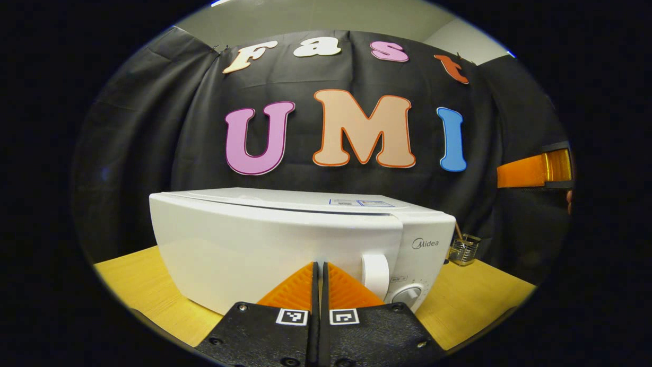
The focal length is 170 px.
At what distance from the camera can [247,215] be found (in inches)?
5.39

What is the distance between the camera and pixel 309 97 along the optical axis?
1.633 feet

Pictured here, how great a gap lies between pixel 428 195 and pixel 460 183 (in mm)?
170

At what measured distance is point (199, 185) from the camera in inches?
22.55

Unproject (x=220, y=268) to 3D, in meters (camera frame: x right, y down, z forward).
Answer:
(-0.115, 0.105, 0.137)

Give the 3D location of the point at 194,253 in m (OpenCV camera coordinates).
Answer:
(-0.154, 0.093, 0.139)

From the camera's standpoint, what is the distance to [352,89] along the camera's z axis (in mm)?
495

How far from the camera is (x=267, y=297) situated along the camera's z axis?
79mm

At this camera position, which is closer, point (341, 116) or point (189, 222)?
point (189, 222)

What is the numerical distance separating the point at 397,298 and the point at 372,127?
1.605 ft

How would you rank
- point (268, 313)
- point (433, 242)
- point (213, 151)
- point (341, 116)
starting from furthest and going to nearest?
point (213, 151)
point (341, 116)
point (433, 242)
point (268, 313)

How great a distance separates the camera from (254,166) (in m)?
0.529

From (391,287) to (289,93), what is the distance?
0.642 m

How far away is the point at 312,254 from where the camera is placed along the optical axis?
13.5 cm

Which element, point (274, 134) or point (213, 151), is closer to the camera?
point (274, 134)

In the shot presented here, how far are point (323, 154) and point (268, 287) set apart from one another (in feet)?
1.381

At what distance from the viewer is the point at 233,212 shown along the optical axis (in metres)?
0.138
